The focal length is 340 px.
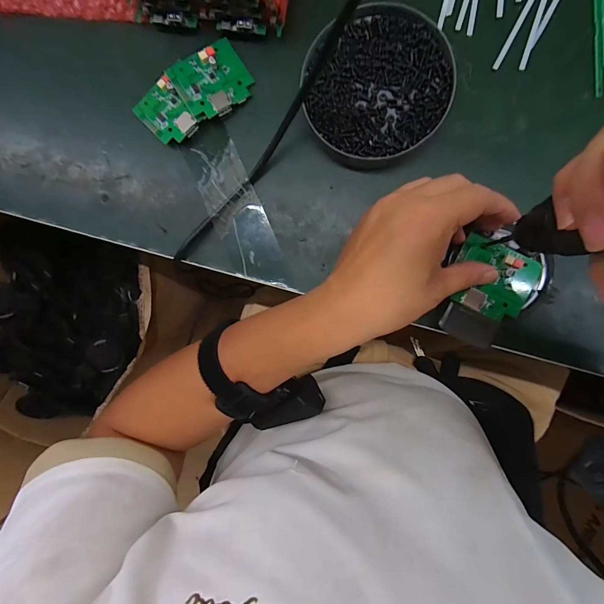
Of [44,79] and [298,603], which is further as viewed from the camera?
[44,79]

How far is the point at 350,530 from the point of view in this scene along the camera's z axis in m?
0.203

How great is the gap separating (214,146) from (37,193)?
17.9 centimetres

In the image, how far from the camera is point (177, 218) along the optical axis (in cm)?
29.8

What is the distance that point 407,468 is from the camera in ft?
0.840

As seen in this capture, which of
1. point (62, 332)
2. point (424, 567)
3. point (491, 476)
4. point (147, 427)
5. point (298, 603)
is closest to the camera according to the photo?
point (298, 603)

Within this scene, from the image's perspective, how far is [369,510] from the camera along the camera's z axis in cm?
22.0

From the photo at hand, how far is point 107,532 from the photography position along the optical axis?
0.694ft

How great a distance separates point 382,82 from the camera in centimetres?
26.3

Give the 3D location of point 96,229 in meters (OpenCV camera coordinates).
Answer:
(-0.188, -0.067, 0.310)

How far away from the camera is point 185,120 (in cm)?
28.3

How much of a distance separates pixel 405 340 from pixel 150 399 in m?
0.372

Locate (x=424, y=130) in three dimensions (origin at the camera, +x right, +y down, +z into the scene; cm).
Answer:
(9.2, -13.0, 25.6)

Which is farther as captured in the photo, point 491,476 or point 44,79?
point 44,79

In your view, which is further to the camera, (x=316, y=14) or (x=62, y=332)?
(x=62, y=332)

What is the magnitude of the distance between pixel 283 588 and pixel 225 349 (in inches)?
5.81

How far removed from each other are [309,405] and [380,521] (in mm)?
106

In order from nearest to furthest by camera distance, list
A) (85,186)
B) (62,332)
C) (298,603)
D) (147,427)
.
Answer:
1. (298,603)
2. (147,427)
3. (85,186)
4. (62,332)

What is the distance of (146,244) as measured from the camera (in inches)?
11.95

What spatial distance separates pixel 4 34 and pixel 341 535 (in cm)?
49.2

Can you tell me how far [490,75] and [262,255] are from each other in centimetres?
23.1

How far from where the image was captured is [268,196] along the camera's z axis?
291 millimetres

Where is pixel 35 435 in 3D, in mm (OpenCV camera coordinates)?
(-542, 272, 689)
